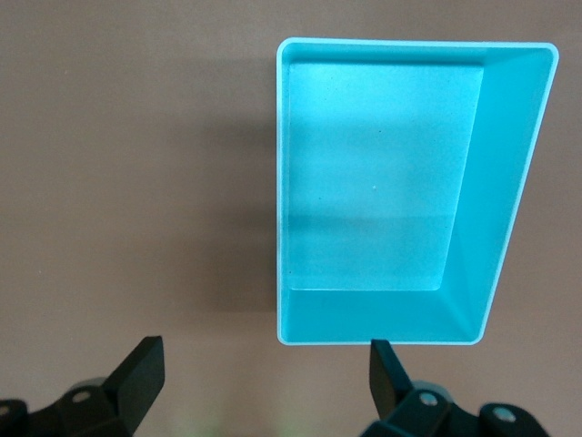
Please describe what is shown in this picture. An empty, light blue container with sloping sides rests on a brownish surface, with two black gripper fingers visible at the lower edge.
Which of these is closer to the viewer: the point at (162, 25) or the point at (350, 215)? point at (162, 25)
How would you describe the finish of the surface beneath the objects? It is plain and smooth, with a slight sheen and soft shadows.
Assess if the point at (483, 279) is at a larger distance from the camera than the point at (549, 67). yes
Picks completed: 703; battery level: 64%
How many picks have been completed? 703 picks
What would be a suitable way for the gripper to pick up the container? Grasp it by the rim.
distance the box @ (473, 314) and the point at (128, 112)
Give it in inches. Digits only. 19
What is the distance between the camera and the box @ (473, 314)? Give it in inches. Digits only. 17
